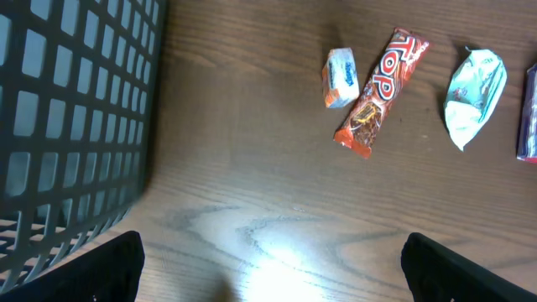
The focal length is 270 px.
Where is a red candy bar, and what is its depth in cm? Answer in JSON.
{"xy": [407, 47], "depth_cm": 34.0}
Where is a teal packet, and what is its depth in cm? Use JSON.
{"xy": [480, 76], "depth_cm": 31.7}
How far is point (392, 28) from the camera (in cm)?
36.2
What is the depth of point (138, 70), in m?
0.293
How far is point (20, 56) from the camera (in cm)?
14.5
